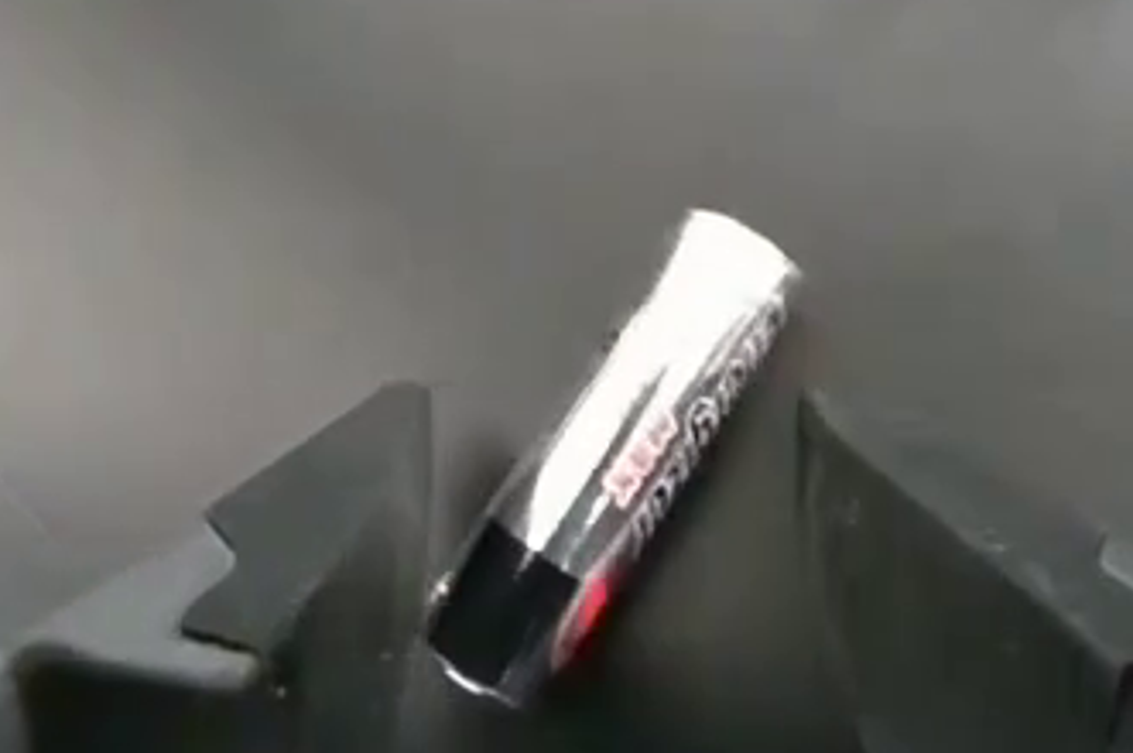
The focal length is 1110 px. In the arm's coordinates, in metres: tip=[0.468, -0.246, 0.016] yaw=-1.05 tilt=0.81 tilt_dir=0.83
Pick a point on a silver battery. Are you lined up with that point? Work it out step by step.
Silver battery: at (634, 453)
Going straight down, the gripper lands at: (623, 441)
Offset right in the image ≈ 0.003 m
Offset up in the image ≈ -0.003 m
Image right, in the arm's axes = (cos(yaw), sin(yaw)) = (cos(-1.05), sin(-1.05)) = (0.498, -0.867)
Image up, in the arm's axes = (-sin(yaw), cos(yaw)) = (0.867, 0.498)
Move = offset right * image right + offset up * image up = 0.003 * (0.498, -0.867) + (-0.003) * (0.867, 0.498) = (-0.001, -0.004) m
Target = tip + move = (0.468, -0.246) + (-0.001, -0.004) = (0.467, -0.250) m
Distance to move = sqrt((-0.001)^2 + (-0.004)^2) = 0.004 m
Lined up (within 0.02 m)? 0.004 < 0.02, so yes
